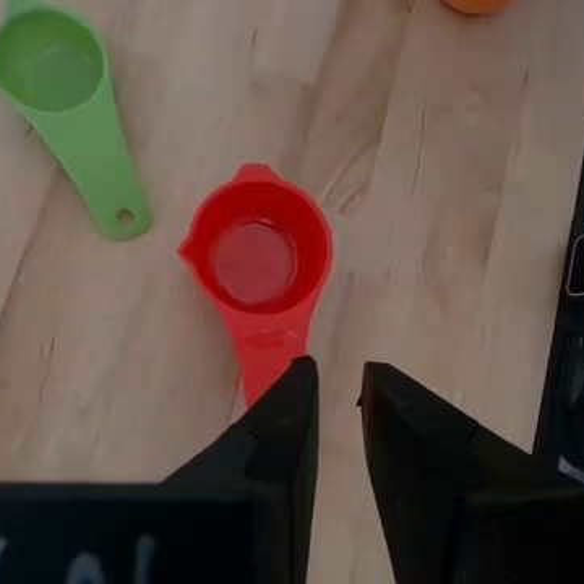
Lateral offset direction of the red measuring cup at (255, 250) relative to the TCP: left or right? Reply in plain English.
To reach the red measuring cup at (255, 250), the hand has to go left.
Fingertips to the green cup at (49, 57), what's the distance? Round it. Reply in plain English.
Measured from the fingertips, the green cup at (49, 57) is 0.29m away.
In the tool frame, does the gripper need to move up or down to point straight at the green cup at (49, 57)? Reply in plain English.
To aim directly at the green cup at (49, 57), the end effector must shift, in its own frame, up.
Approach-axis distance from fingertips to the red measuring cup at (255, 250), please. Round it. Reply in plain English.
Along where the gripper points, the separation between its tips and the red measuring cup at (255, 250) is 0.21m.
